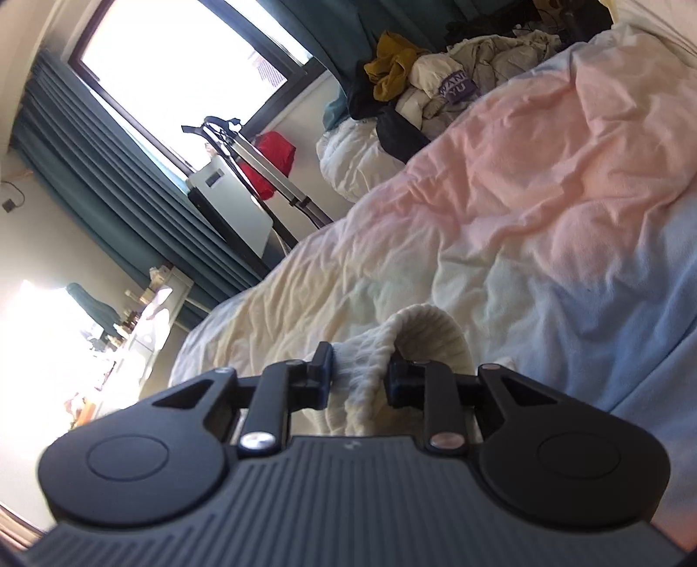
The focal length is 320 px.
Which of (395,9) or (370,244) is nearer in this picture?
(370,244)

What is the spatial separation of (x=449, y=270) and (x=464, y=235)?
0.047m

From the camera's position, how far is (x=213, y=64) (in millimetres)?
1358

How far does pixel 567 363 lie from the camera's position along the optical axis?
0.576ft

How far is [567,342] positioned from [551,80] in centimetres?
34.5

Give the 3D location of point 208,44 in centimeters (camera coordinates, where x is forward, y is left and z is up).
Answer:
(128.1, 78.1, 120.7)

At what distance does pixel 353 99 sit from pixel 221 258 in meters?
1.205

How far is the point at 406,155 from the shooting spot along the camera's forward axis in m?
0.915

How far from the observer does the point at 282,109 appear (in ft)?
4.809

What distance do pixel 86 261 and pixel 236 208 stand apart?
1.487m

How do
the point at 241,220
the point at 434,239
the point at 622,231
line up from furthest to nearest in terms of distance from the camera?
the point at 241,220 > the point at 434,239 > the point at 622,231

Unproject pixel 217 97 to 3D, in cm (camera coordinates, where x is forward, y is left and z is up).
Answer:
(147.3, 74.8, 94.7)

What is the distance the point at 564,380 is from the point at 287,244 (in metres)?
1.247

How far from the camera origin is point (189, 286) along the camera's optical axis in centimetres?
178.4

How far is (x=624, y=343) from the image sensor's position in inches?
6.17

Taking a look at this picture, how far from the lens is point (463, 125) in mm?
401

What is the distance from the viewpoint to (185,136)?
62.07 inches

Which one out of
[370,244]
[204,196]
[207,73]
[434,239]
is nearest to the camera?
[434,239]

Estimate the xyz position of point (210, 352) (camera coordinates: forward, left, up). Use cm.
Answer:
(57.8, 28.2, -15.8)

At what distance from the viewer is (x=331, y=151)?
1.121 m

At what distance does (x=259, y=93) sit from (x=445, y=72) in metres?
1.092

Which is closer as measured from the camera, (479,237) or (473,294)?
(473,294)
